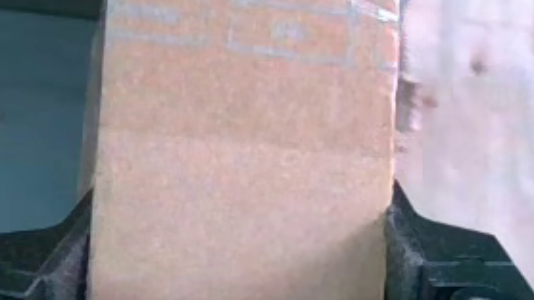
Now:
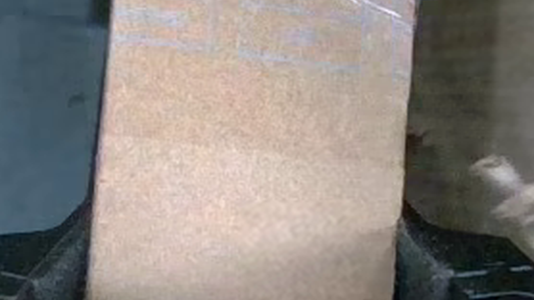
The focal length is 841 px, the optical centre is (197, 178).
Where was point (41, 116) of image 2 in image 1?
hidden
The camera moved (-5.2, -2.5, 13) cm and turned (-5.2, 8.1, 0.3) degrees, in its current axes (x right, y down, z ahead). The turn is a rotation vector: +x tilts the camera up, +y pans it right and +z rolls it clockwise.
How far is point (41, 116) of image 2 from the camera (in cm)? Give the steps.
Same point in image 1: hidden, so can't triangulate
Estimated depth: about 35.6 cm
